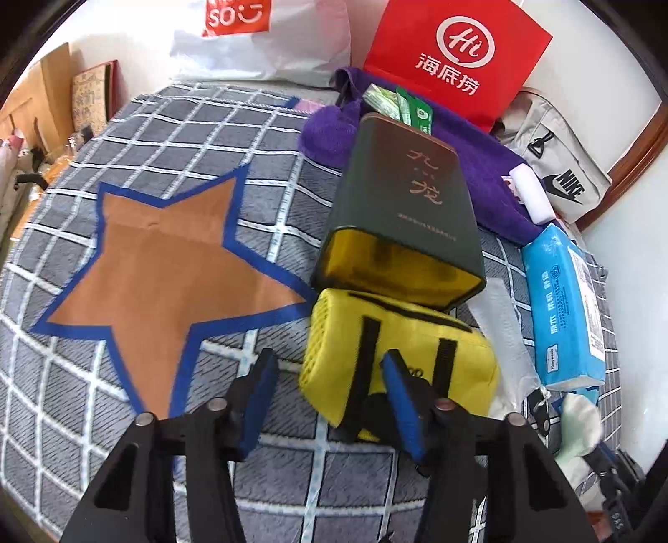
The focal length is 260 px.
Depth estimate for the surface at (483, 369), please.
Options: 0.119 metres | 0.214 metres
0.119 metres
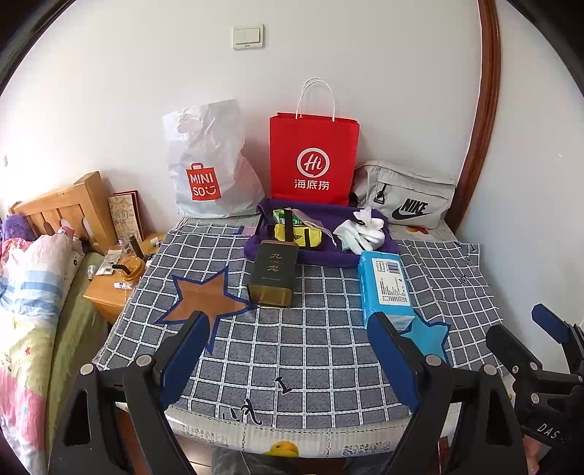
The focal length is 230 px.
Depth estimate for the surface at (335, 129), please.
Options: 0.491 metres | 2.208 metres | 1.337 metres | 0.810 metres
0.491 metres
